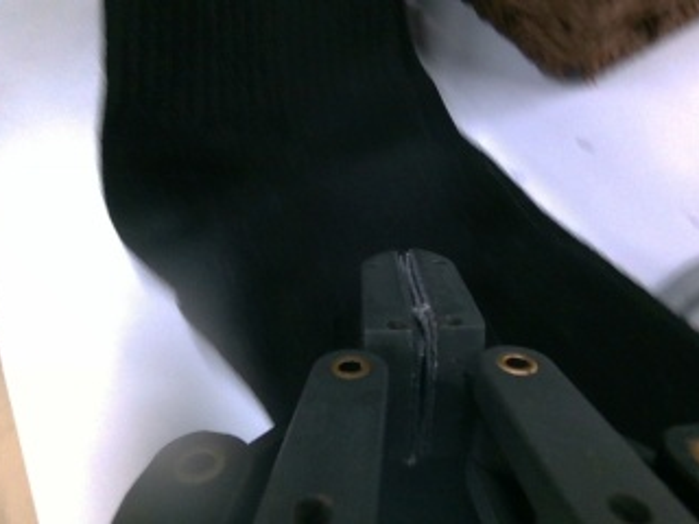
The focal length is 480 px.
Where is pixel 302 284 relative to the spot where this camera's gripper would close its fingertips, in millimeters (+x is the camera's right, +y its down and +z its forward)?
(-23, -1, 3)

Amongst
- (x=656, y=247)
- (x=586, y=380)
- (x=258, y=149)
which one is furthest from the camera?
(x=258, y=149)

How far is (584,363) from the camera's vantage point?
89 mm

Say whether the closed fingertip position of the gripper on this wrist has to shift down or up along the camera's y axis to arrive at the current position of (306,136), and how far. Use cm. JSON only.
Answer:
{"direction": "up", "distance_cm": 4.5}

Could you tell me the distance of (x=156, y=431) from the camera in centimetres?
12.1

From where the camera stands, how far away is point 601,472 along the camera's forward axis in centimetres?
4.9

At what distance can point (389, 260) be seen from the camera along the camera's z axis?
3.80 inches

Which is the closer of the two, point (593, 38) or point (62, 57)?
point (593, 38)

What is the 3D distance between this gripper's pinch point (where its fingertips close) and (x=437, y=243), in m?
0.01

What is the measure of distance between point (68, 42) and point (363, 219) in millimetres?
155

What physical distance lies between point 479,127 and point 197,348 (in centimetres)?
10.4

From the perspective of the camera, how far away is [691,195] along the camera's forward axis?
12.5cm

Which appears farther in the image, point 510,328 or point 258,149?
point 258,149

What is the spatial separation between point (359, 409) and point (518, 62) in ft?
0.45

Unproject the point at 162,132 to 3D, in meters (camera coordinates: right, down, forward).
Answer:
(-0.064, -0.044, 0.163)

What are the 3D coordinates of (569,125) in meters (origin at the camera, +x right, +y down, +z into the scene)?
(0.066, -0.041, 0.141)

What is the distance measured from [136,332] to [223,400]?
0.126 feet

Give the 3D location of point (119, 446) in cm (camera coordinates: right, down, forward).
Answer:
(-5.8, 4.7, 12.1)

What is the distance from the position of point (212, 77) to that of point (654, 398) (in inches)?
6.35

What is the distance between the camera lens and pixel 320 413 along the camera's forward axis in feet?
0.20

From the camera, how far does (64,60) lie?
0.19m

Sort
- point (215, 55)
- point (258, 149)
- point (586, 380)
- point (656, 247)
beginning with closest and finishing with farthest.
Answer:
point (586, 380) → point (656, 247) → point (258, 149) → point (215, 55)

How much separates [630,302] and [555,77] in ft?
0.28

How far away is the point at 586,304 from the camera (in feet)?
0.31

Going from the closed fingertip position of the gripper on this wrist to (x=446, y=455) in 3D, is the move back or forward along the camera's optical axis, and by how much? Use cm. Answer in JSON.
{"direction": "back", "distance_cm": 3.5}

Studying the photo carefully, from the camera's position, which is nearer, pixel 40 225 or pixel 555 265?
pixel 555 265

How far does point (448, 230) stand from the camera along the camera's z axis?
11.5 cm
